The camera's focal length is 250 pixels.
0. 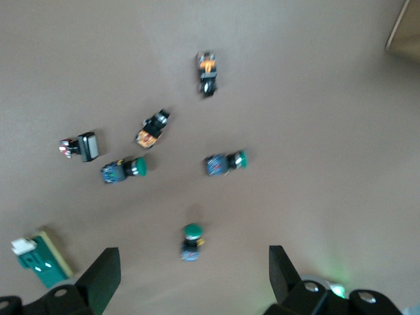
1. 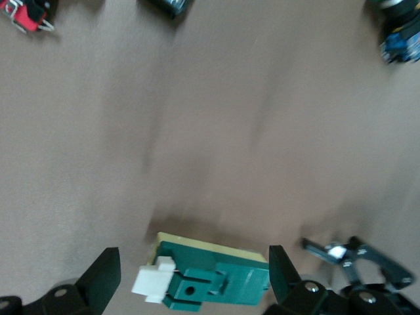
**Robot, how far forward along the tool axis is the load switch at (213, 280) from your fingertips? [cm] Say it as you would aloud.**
five centimetres

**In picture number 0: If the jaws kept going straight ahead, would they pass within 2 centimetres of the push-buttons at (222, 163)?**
no

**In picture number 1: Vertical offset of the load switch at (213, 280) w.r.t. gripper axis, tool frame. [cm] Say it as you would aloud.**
five centimetres down

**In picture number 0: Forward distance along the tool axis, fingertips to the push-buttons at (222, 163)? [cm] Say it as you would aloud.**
thirty-four centimetres

